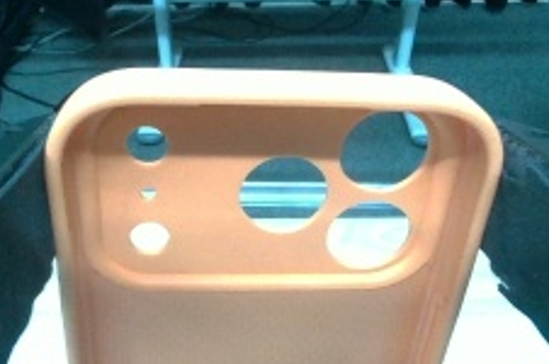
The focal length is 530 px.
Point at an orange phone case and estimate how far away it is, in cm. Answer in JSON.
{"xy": [270, 311], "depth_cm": 10.0}
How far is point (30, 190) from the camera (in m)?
0.081
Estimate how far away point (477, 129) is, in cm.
8.2
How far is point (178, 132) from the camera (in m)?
0.088
